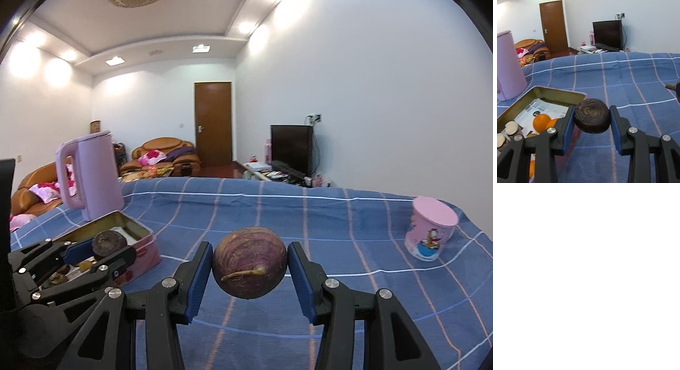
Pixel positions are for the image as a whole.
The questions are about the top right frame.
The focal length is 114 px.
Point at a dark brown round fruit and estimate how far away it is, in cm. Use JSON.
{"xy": [592, 116], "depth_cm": 10.0}
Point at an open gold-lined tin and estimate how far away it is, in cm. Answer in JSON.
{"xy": [558, 93], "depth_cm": 24.2}
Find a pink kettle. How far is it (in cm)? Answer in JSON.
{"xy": [500, 66], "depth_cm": 26.1}
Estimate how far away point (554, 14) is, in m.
3.552
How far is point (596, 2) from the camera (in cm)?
191.5
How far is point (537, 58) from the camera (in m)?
2.814
